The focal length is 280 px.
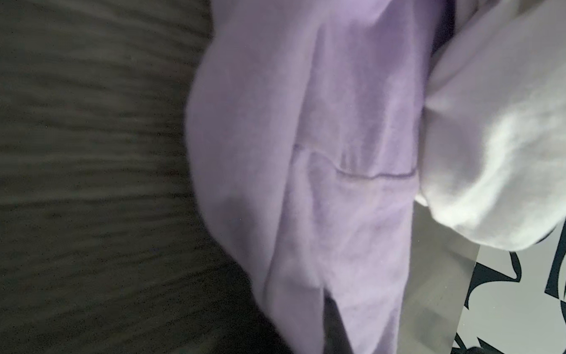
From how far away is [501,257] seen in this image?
2.090 ft

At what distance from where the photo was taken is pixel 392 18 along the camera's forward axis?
2.80 inches

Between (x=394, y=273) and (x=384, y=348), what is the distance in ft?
0.09

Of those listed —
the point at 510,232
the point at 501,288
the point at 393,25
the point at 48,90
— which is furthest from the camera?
the point at 501,288

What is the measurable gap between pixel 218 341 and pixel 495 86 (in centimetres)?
11.0

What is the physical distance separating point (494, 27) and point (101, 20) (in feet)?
0.32

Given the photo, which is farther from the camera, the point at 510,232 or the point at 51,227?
the point at 510,232

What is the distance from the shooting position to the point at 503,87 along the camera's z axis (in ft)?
0.24

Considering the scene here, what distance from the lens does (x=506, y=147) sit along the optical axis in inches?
3.12

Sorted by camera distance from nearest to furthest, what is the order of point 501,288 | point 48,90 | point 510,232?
1. point 48,90
2. point 510,232
3. point 501,288

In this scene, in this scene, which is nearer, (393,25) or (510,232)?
(393,25)

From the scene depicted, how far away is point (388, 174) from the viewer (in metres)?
0.09

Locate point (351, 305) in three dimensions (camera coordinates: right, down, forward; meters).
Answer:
(0.024, 0.041, 0.099)

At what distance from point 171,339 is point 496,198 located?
11.0 cm

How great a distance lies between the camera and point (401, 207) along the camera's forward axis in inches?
3.82

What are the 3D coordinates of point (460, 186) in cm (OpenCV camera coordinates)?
(6.2, 0.3, 9.4)

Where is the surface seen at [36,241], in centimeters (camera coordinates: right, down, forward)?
(-4.3, 1.0, 5.4)

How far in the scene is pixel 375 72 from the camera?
0.07 m

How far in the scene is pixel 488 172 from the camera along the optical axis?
8.5 centimetres

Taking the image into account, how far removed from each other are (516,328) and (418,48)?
0.82m

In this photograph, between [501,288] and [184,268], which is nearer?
[184,268]

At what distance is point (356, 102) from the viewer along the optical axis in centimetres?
7.1

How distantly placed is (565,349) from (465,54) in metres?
0.82
